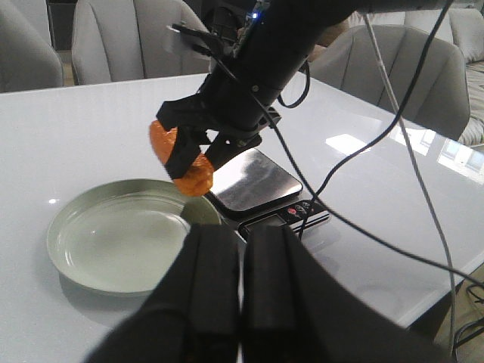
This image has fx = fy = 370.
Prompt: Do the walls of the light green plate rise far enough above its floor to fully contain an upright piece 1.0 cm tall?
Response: yes

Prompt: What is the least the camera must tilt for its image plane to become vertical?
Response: 33°

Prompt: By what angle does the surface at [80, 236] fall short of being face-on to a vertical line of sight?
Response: 12°

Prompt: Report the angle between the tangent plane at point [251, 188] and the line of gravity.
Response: 88°

